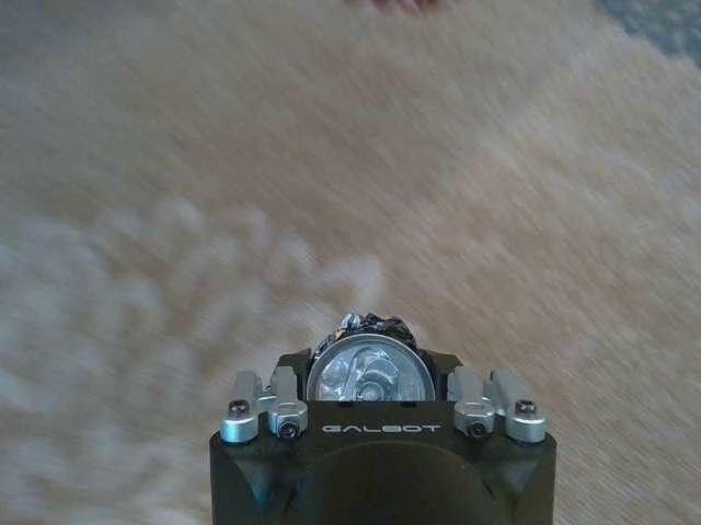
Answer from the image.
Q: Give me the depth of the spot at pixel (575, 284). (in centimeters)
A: 32.1
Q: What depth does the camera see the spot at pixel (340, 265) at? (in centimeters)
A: 32.4
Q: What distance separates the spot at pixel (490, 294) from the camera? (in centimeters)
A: 31.5
